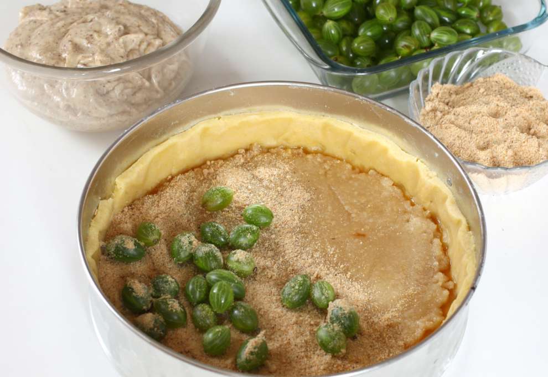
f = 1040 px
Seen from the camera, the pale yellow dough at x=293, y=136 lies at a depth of 70.3cm.
